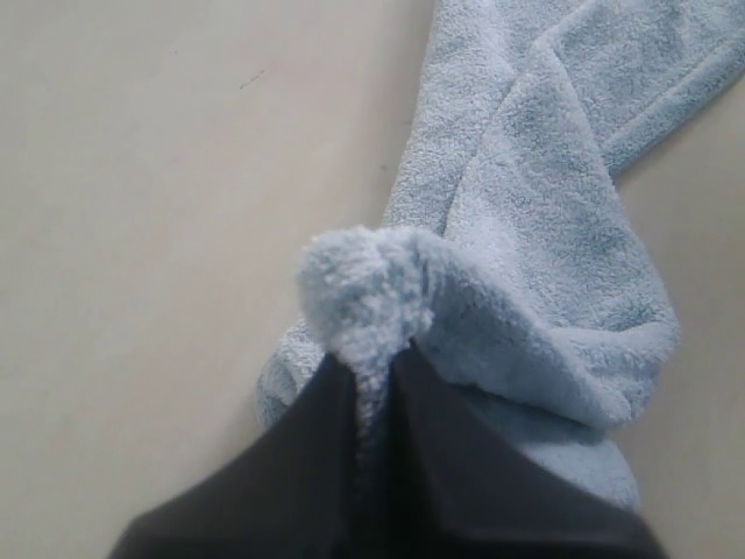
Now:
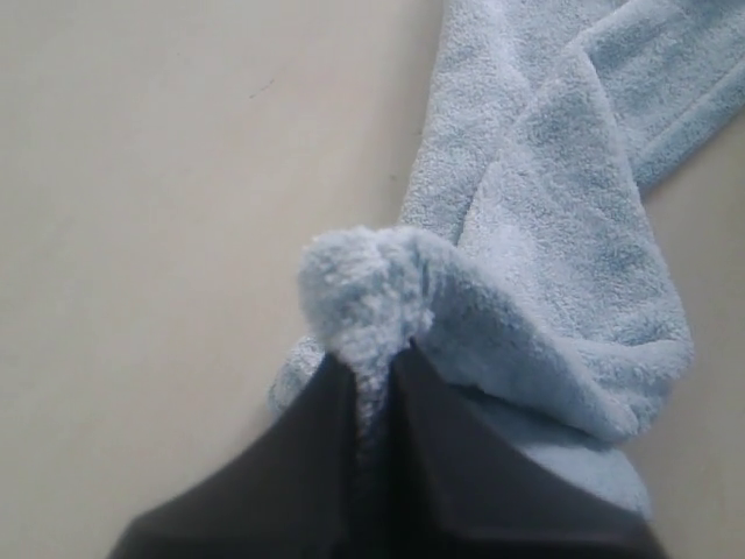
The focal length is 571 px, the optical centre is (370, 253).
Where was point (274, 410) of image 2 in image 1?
[262, 402]
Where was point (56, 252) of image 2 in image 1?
[42, 244]
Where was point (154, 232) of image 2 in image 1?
[141, 224]
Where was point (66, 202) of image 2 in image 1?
[52, 193]
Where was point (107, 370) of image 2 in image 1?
[94, 363]
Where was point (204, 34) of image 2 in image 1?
[192, 25]
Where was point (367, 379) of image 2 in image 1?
on the gripper
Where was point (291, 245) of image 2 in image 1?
[280, 236]
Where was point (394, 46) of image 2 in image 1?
[383, 36]
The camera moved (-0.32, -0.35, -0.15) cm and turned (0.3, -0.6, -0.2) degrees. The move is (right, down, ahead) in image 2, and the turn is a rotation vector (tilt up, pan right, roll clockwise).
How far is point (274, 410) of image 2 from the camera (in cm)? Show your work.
Match in image 1: (262, 402)
Lens distortion: small
With the camera's turn undone = (262, 402) rotated by (-0.3, 0.6, 0.2) degrees = (268, 405)
Parallax in x = 268 - 274 = -6 px, too small to triangulate
Depth ≈ 30.6 cm
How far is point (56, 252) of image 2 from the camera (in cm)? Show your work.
Match in image 1: (42, 244)
Lens distortion: small
With the camera's turn undone = (42, 244) rotated by (-0.3, 0.6, 0.2) degrees = (50, 246)
Parallax in x = 50 - 56 = -6 px, too small to triangulate
Depth ≈ 35.8 cm
